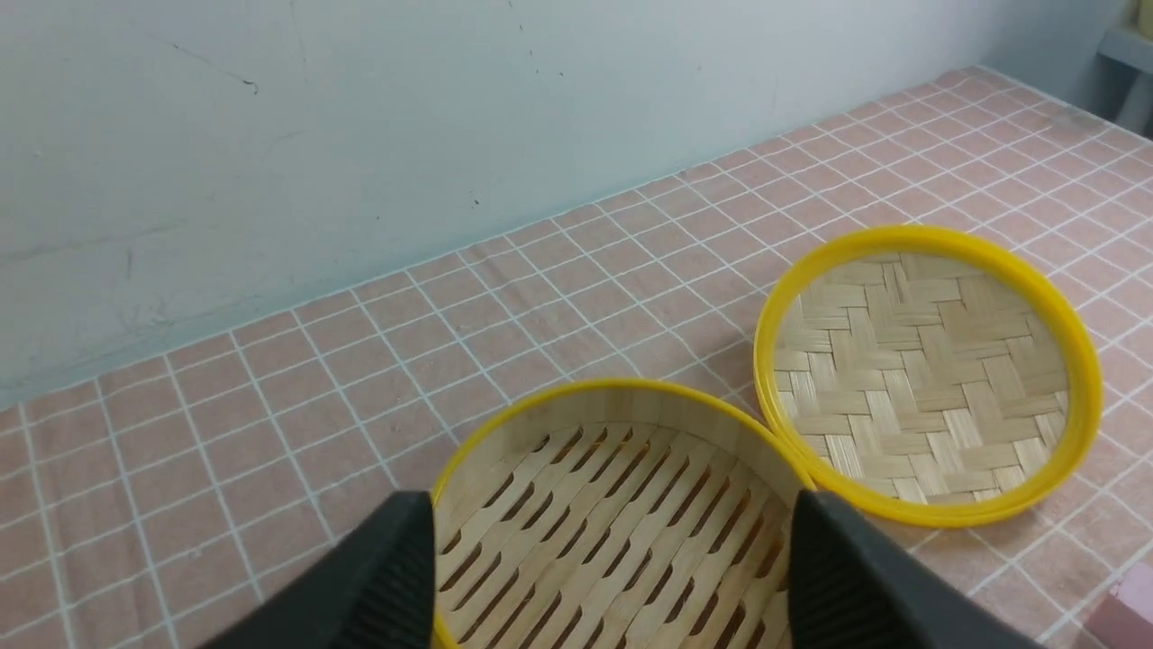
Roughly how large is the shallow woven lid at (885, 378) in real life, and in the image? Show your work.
Real size ≈ 19.9 cm
Edge pixels: (773, 378), (1067, 378)
Size in the image = 1067 - 773 = 294 px
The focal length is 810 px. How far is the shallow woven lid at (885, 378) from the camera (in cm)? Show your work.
Depth = focal length * real size / size in the image = 810 * 19.9 / 294 = 54.8 cm
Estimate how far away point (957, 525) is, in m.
0.513
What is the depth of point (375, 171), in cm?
63.1
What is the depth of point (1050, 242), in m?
0.770
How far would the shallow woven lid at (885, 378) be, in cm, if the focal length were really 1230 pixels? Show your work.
Depth = focal length * real size / size in the image = 1230 * 19.9 / 294 = 83.3 cm
